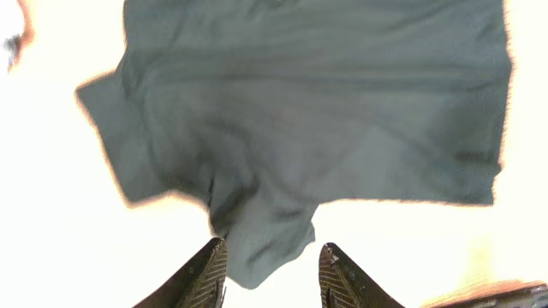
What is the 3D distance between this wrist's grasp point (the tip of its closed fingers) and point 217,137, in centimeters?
31.5

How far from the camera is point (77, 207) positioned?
37.8cm

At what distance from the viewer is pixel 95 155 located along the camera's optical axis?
374 millimetres

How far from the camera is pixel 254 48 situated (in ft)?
1.270

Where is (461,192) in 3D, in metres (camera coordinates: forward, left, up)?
(0.461, -0.311, -0.062)

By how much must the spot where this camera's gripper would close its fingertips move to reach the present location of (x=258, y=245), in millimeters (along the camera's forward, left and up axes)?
(327, 25, -104)

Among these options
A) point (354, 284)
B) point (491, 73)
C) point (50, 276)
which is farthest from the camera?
point (491, 73)

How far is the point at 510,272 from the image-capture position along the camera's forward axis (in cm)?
49.4

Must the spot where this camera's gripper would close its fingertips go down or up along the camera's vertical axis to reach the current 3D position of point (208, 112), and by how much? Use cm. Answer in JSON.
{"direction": "up", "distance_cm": 9.3}

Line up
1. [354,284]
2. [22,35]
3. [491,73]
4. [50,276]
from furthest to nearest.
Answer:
[491,73] > [50,276] > [22,35] > [354,284]

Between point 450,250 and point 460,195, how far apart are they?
97mm

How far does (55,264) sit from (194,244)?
0.191 metres

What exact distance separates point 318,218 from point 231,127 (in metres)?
0.192

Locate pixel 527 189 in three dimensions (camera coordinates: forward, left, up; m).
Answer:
(0.478, -0.439, -0.060)

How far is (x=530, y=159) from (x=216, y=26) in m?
0.557

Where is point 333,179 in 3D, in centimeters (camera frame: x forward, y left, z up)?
(42.7, -8.9, -3.7)

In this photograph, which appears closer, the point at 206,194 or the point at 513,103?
the point at 206,194

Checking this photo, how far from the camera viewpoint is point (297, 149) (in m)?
0.413

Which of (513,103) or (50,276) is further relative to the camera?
(513,103)

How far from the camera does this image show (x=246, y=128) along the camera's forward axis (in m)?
0.398

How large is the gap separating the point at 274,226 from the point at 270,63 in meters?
0.239

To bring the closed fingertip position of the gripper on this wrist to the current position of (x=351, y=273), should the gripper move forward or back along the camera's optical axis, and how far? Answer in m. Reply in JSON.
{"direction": "back", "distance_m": 0.026}

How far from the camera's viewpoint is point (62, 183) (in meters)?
0.372

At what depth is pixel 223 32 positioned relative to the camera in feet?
1.243

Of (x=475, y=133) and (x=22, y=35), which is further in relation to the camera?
(x=475, y=133)

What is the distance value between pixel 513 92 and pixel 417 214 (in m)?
0.255

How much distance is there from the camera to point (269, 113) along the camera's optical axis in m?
0.401
